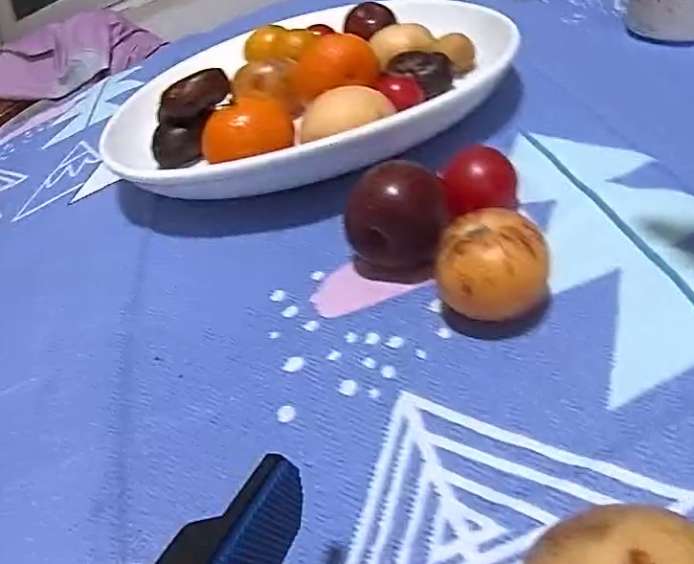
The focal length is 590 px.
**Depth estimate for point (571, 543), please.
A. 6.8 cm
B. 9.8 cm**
B. 9.8 cm

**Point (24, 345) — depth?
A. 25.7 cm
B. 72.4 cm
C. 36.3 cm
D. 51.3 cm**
A. 25.7 cm

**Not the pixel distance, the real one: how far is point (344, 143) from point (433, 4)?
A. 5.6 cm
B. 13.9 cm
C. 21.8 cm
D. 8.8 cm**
C. 21.8 cm

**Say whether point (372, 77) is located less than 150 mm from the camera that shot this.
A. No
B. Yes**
A. No

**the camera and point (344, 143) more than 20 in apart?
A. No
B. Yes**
A. No

